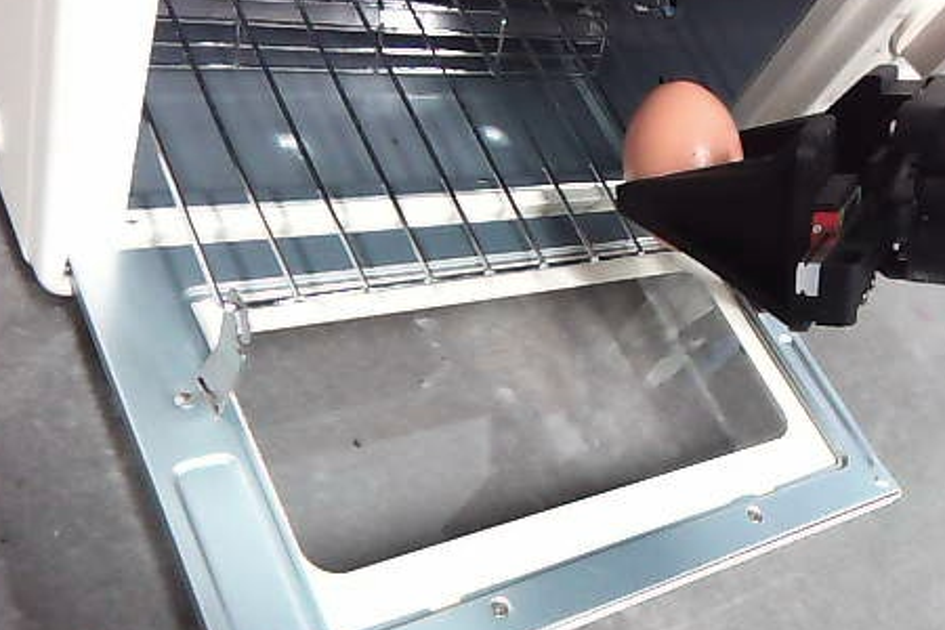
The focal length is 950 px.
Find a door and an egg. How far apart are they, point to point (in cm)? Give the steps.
Door: pixel (259, 561), depth: about 27.3 cm
Egg: pixel (681, 129), depth: about 37.0 cm
Offset in the image plane: about 20.8 cm
Depth offset = 37.0 - 27.3 = 9.7 cm
Total distance = sqrt(offset in the image plane^2 + depth offset^2) = sqrt(20.8^2 + 9.7^2) = 23.0 cm
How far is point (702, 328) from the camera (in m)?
0.475
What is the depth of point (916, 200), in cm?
32.0
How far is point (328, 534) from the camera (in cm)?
33.2
